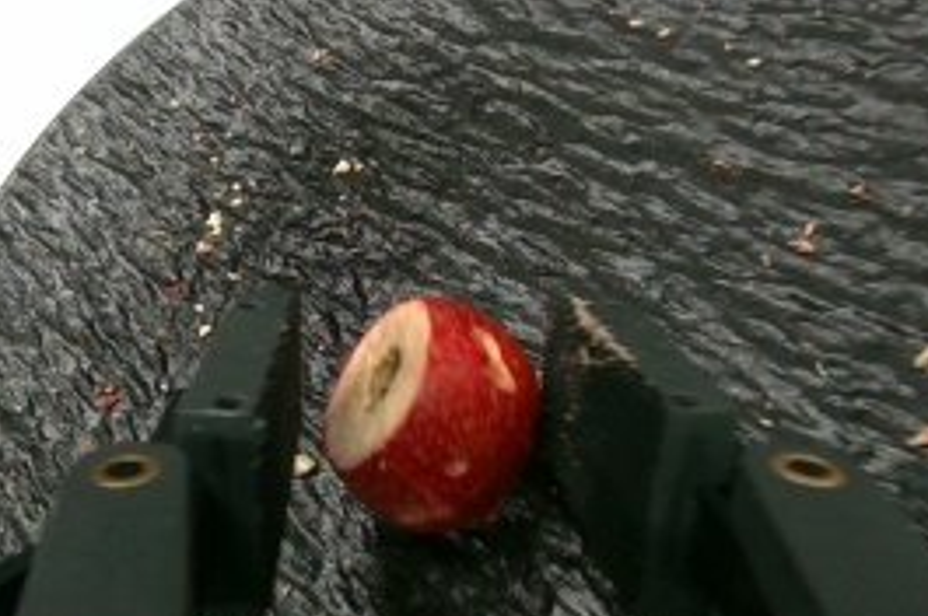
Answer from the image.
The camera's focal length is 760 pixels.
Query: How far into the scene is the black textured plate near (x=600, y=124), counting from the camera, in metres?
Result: 0.137 metres
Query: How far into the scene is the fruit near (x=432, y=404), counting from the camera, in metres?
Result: 0.086 metres
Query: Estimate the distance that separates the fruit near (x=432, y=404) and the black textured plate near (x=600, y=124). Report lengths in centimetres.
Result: 7.5 centimetres
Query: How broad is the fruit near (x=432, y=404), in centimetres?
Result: 2.4 centimetres
